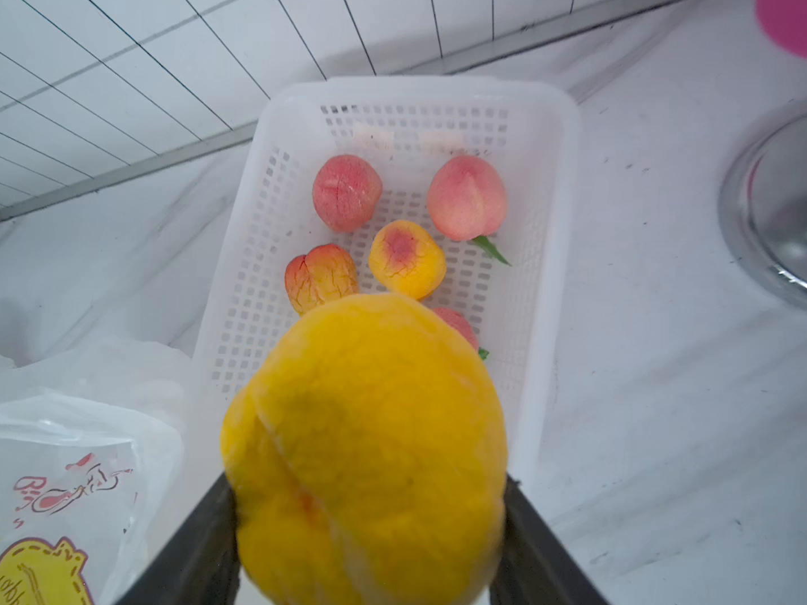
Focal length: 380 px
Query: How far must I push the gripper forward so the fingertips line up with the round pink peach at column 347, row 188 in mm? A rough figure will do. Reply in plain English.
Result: It's 294 millimeters.
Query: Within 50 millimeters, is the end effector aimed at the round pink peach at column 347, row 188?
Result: Yes
